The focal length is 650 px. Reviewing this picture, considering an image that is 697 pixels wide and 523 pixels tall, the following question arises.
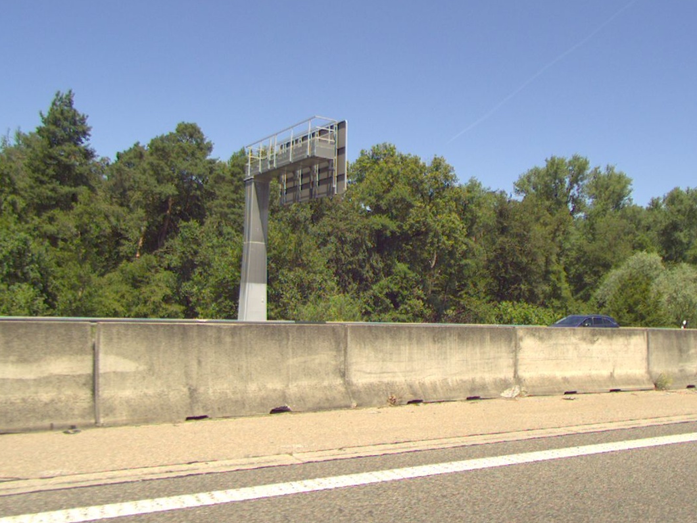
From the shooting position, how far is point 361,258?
74.4 metres

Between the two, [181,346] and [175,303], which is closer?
[181,346]

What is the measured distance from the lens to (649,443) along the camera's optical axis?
7299 mm

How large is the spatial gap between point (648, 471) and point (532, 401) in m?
3.96

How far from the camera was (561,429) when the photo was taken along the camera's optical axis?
26.2 feet

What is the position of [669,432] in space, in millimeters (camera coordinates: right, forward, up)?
(3968, 7986, -2035)

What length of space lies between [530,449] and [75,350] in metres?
5.16

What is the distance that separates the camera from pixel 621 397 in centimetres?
1087

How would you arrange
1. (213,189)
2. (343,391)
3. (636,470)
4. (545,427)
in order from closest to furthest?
(636,470), (545,427), (343,391), (213,189)

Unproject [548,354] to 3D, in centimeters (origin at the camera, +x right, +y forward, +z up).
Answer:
(360, 1167, -162)

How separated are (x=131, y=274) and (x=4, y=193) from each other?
11.7m

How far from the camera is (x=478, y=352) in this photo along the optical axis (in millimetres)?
10830

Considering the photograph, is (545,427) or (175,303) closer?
(545,427)

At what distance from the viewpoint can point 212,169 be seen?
6086cm

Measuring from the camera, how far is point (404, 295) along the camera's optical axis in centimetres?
7409

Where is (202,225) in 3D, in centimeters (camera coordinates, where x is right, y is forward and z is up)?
(-1327, 5858, 304)

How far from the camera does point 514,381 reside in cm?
1108

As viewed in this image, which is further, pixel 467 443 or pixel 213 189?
pixel 213 189

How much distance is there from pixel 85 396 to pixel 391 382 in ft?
14.4

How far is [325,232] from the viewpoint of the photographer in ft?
238

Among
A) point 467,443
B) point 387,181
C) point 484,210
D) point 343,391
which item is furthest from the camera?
point 484,210

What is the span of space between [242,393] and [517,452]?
11.6ft

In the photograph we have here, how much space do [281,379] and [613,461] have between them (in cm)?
426
